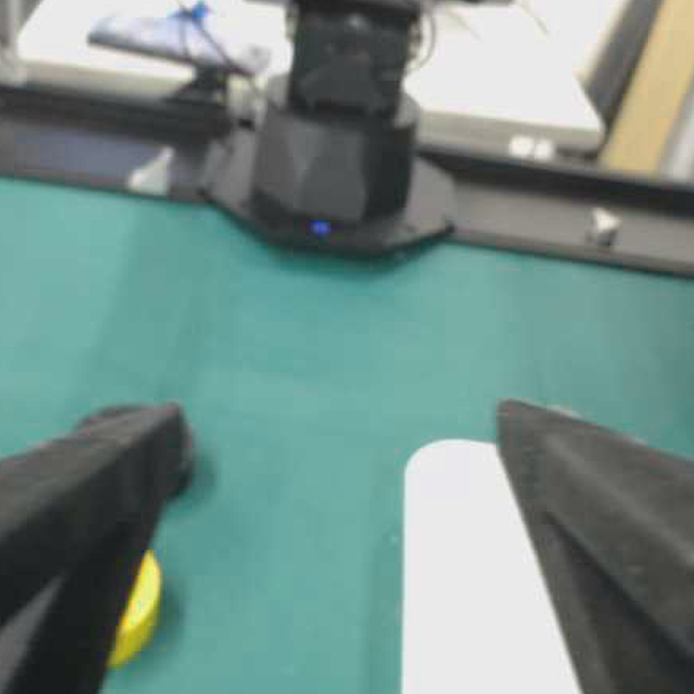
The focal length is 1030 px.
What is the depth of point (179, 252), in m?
0.74
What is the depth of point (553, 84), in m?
1.48
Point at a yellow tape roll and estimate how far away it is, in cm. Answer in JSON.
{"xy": [141, 617], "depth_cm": 44.2}
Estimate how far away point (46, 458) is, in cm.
11.9
